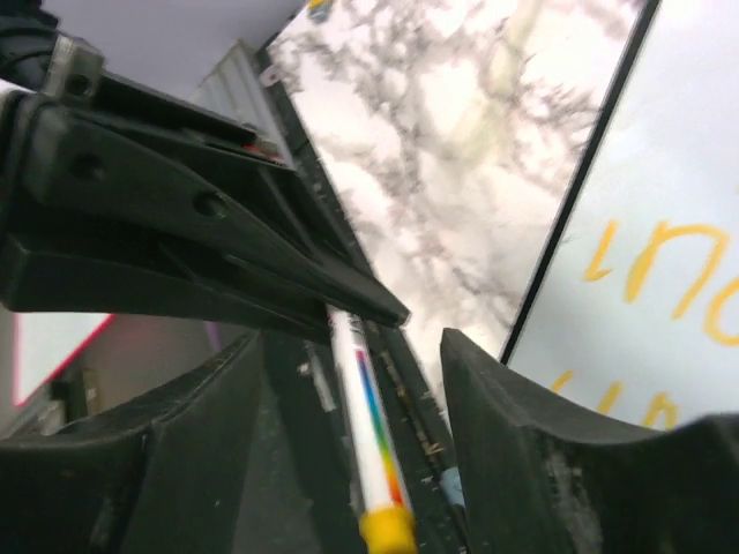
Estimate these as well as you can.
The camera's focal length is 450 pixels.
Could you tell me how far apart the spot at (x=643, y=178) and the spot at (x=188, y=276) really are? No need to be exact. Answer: 187 mm.
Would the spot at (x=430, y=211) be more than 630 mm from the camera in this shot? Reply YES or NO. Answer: NO.
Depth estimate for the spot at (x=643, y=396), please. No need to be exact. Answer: 213 mm.
